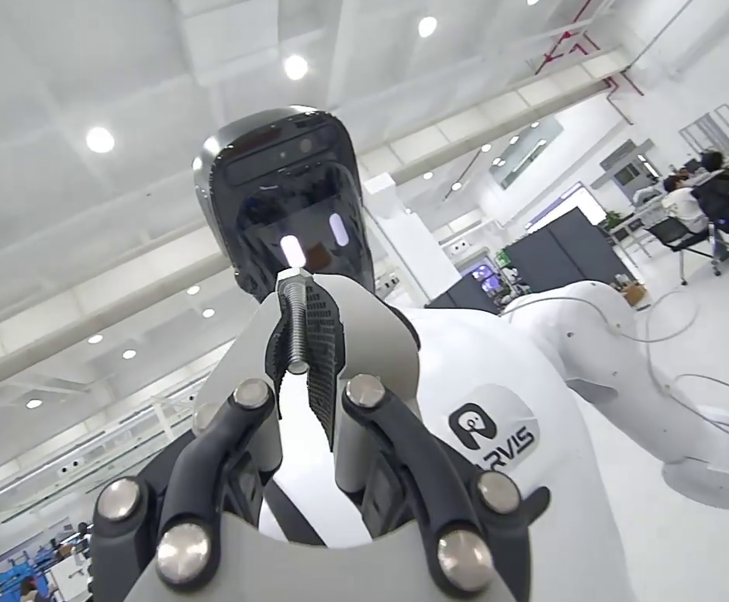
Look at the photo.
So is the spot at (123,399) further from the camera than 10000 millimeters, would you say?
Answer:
No
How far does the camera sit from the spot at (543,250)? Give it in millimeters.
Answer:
3444
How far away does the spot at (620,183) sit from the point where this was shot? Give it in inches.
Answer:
212.7
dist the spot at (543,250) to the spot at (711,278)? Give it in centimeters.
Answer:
142.8
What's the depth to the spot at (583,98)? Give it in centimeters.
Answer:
571.1
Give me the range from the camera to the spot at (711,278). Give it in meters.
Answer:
3.259
